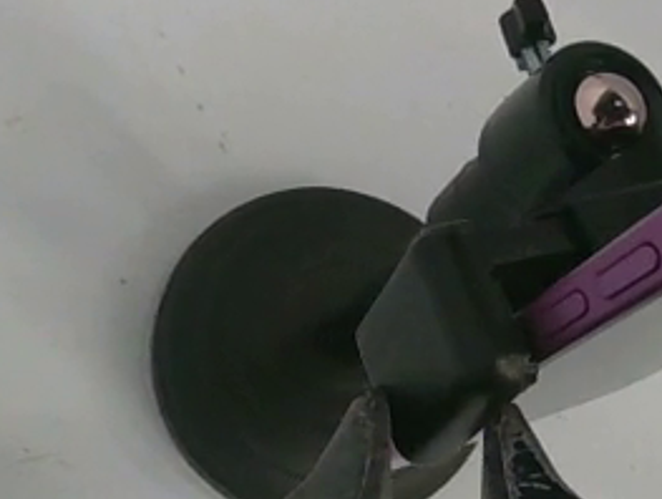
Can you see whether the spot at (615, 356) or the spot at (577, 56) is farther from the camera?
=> the spot at (577, 56)
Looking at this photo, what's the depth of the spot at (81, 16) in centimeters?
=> 34.9 cm
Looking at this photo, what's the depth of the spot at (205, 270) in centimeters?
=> 31.8 cm
